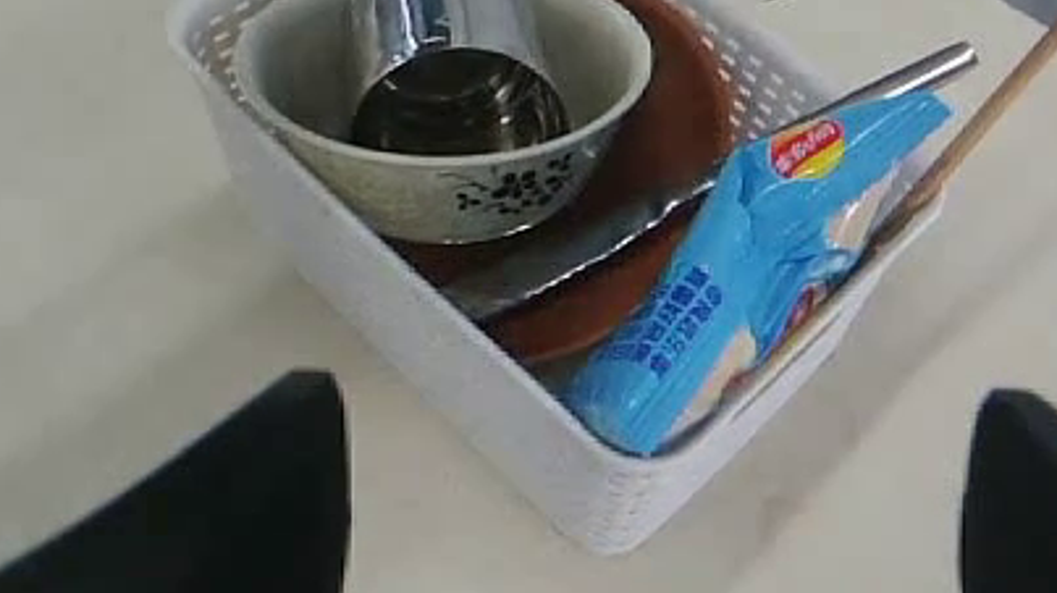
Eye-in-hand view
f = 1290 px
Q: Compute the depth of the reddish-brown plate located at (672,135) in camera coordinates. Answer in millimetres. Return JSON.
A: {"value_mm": 425}
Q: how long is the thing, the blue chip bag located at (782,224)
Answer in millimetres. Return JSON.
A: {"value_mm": 111}
